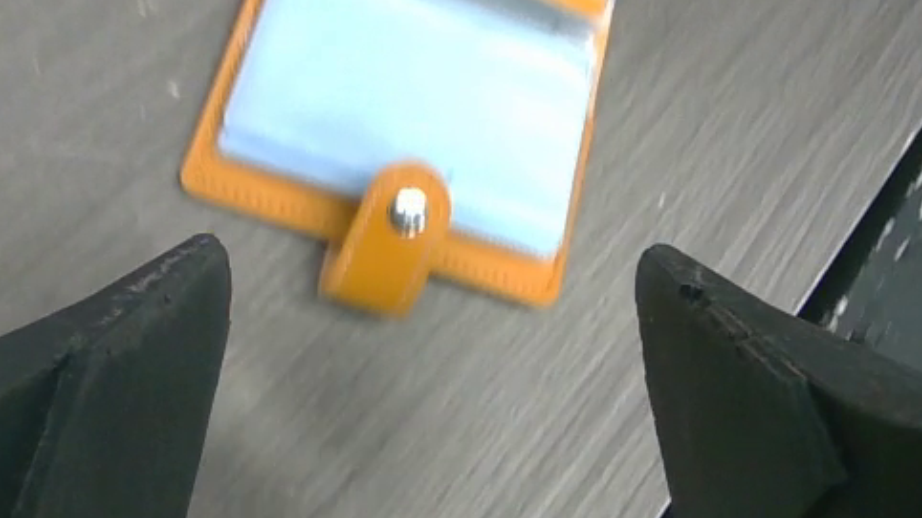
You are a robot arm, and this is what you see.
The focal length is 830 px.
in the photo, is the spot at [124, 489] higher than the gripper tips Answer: nope
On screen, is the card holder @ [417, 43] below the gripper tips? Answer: nope
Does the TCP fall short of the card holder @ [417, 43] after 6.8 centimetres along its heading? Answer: yep
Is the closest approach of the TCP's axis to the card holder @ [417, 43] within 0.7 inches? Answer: nope
